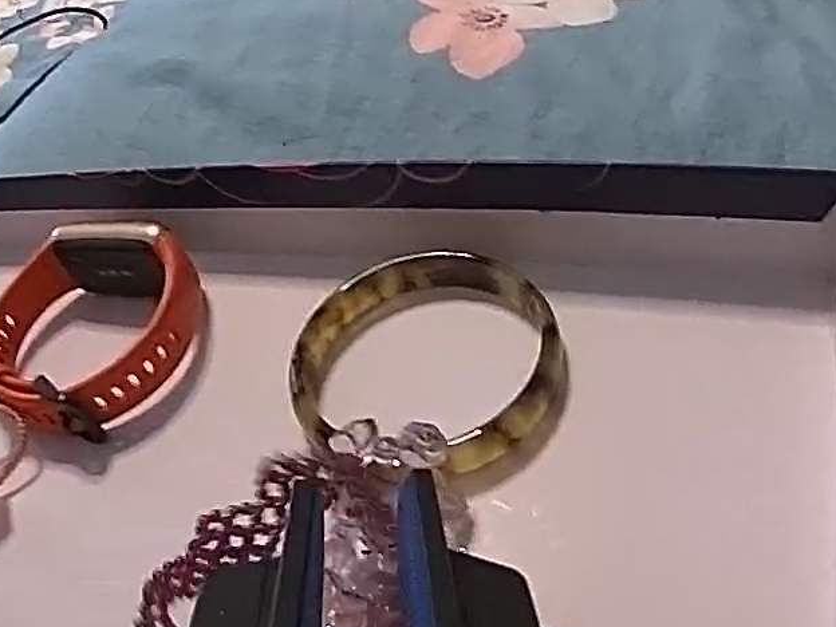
From the camera, how far is the orange watch at (133, 260) (mm)?
about 220 millimeters
Not the length, the width: how wide is the orange watch at (133, 260) (mm)?
about 63 millimeters
